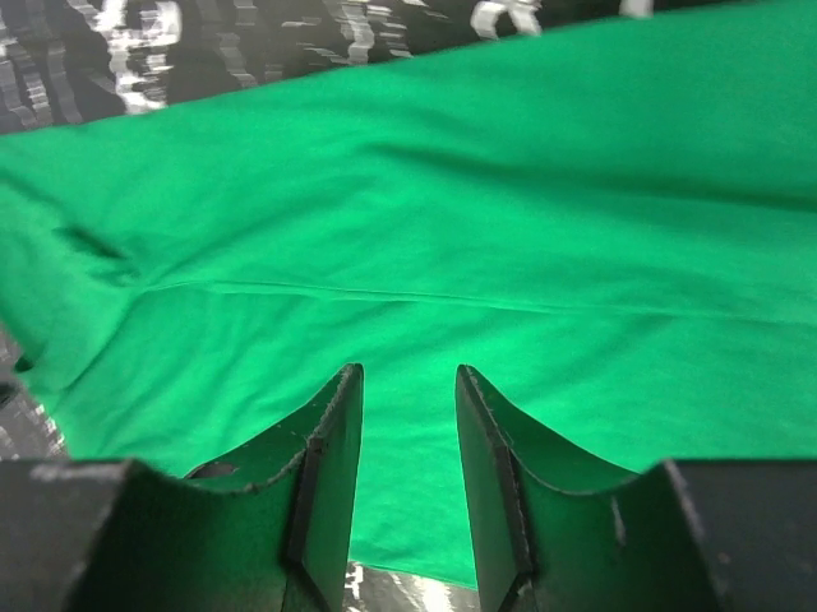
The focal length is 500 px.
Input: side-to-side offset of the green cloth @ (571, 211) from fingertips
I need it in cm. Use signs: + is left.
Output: -6.9
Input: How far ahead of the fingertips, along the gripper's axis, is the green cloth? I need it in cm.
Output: 8.6
